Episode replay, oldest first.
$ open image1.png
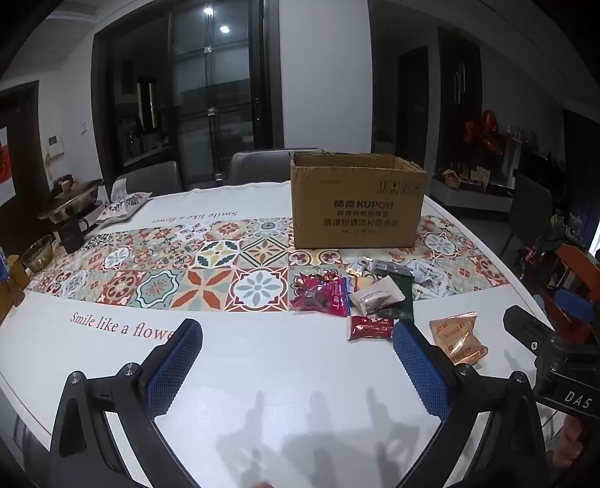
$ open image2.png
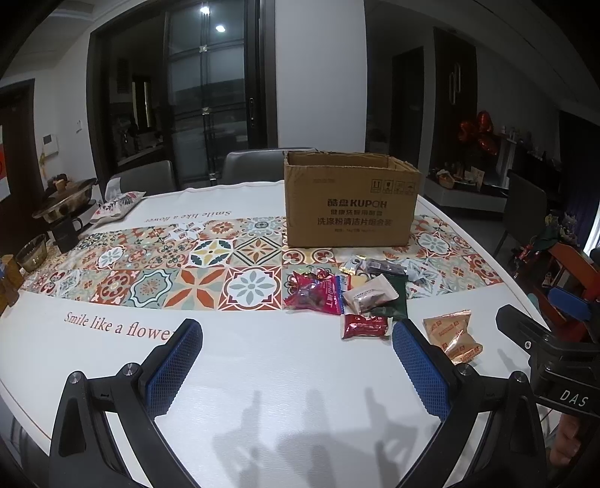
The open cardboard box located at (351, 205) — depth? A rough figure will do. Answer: 0.37 m
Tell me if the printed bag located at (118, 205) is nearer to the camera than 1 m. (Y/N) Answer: Y
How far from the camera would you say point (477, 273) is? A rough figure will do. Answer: 0.34 m
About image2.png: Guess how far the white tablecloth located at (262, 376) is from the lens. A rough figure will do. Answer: 0.22 m
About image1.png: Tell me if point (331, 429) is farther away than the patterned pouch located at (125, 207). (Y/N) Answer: N
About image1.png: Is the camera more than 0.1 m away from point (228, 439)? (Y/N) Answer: Y
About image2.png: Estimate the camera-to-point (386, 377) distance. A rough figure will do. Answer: 0.21 m
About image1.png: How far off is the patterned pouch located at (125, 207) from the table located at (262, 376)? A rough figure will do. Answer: 0.70 m
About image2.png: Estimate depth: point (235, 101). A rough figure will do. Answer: 1.28 m
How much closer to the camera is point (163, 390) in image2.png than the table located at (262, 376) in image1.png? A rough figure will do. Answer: 0.16 m
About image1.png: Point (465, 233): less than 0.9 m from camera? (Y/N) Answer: Y
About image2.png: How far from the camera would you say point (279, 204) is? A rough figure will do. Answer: 0.60 m
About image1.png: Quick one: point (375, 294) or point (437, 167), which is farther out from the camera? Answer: point (437, 167)
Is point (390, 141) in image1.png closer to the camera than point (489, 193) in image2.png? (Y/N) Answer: N
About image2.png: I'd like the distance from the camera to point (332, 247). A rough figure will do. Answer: 0.42 m
